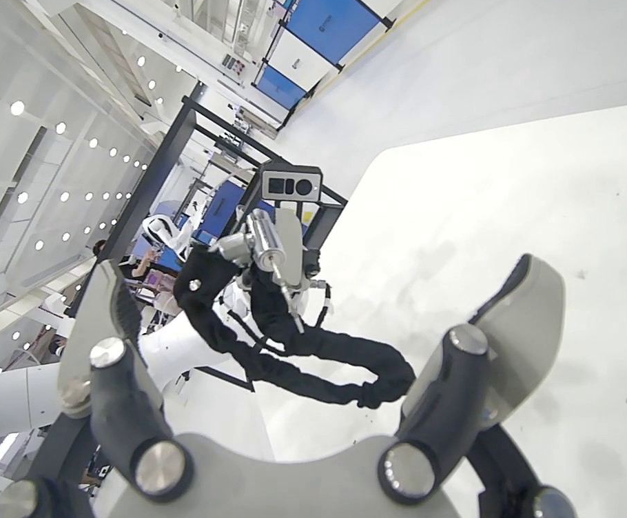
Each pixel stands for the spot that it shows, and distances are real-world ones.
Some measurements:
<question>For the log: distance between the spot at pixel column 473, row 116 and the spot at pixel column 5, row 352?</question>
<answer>~730.6 cm.</answer>
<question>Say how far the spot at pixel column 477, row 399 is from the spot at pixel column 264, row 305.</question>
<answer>~20.6 cm.</answer>
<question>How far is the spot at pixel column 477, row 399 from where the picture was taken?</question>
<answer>~6.8 cm.</answer>
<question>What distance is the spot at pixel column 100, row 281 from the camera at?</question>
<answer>~10.0 cm.</answer>
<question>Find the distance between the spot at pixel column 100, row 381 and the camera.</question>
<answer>~7.3 cm.</answer>
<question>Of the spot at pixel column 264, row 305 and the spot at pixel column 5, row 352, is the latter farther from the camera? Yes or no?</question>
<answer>Yes.</answer>
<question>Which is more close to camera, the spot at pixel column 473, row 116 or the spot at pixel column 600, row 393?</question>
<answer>The spot at pixel column 600, row 393.</answer>
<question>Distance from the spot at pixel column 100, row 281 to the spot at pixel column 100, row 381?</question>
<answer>~3.9 cm.</answer>
